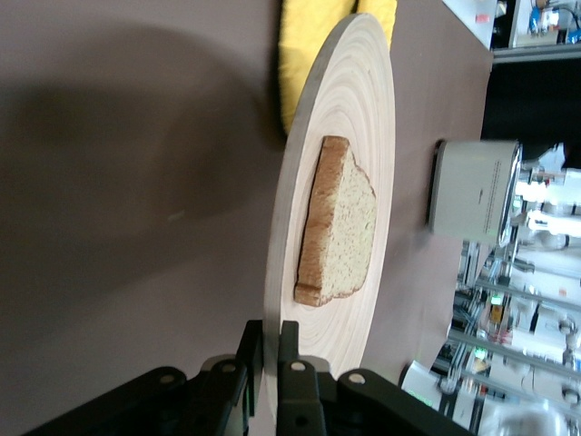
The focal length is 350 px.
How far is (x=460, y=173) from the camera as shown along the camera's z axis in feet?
2.80

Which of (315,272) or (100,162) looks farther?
(100,162)

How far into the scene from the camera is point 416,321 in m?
1.03

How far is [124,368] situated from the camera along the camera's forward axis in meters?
0.26

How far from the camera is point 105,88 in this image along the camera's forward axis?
0.22 meters

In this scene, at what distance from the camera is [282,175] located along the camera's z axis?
0.15 meters

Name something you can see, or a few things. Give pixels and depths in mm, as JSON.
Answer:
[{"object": "bread", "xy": [340, 227], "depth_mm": 207}, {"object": "plate", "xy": [363, 127], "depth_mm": 248}]

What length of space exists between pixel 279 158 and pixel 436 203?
0.66 m

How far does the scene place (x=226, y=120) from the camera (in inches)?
11.97

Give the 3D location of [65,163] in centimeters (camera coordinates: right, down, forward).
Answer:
(-13.4, -3.4, 20.6)

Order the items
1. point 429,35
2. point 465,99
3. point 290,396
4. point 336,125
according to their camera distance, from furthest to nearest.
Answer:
point 465,99
point 429,35
point 336,125
point 290,396

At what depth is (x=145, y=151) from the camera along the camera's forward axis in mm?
247

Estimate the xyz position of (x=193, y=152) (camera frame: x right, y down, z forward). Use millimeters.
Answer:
(-80, -56, 281)

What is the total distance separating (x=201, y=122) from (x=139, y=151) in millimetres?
60

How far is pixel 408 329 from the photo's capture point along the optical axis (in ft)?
3.19

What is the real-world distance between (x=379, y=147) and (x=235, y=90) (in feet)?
0.44

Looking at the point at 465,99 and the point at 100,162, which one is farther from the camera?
the point at 465,99

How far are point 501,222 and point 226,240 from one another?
75.2 centimetres
